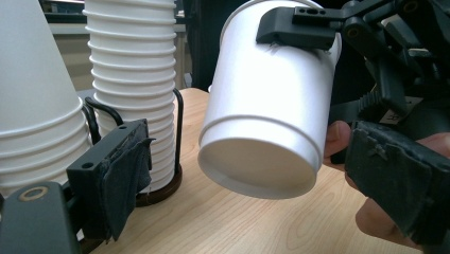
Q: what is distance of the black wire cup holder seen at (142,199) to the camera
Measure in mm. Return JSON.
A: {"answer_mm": 280}
